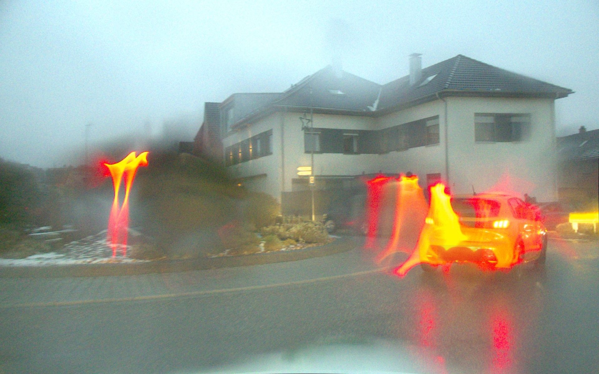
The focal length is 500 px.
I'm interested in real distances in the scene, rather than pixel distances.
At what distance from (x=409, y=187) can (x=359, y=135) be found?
216 inches

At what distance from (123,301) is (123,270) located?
2.07 metres

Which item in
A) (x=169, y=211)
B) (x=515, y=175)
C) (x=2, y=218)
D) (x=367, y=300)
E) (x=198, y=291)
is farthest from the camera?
(x=515, y=175)

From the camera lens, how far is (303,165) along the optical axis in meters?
32.1

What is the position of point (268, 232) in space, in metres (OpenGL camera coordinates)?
(-0.93, -1.20, -13.12)

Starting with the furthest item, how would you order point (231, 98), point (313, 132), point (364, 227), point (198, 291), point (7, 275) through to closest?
point (231, 98) > point (313, 132) > point (364, 227) > point (7, 275) > point (198, 291)

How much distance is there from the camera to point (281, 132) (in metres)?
34.4

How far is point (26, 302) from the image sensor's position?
673 cm

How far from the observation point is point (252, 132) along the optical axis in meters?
39.3

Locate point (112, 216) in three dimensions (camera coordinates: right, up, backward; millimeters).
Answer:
(-5090, -830, -13385)

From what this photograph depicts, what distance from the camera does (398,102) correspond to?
111 feet

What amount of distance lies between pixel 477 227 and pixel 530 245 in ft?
4.57

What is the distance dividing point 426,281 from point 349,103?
98.5 ft

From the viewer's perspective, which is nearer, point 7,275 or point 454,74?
point 7,275

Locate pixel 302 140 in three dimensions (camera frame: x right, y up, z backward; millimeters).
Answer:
(-147, 2904, -34939)

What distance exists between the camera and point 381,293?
7454 millimetres

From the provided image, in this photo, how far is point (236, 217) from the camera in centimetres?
1113

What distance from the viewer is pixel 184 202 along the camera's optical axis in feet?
42.4

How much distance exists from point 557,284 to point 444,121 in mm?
23548

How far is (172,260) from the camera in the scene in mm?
9645

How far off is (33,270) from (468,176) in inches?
1021

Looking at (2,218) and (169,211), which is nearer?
(2,218)
